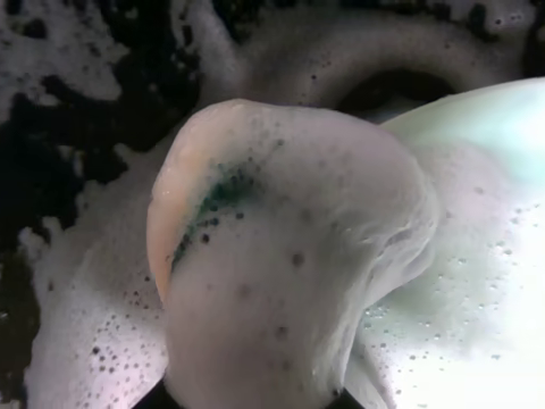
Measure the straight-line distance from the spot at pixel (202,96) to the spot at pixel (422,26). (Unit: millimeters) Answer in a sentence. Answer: Taking depth into account, the spot at pixel (202,96) and the spot at pixel (422,26) are 63 mm apart.
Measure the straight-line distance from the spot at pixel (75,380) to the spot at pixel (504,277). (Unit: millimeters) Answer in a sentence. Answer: Taking depth into account, the spot at pixel (75,380) and the spot at pixel (504,277) are 121 mm apart.
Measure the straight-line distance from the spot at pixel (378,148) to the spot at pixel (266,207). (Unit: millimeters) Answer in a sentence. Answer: Taking depth into account, the spot at pixel (378,148) and the spot at pixel (266,207) are 31 mm apart.
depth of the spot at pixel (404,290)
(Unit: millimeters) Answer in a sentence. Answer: The distance from the camera to the spot at pixel (404,290) is 102 mm.
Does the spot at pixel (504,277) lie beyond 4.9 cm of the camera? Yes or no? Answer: Yes.
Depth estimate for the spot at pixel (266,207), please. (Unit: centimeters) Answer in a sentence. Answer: The camera sees the spot at pixel (266,207) at a depth of 8.1 cm.
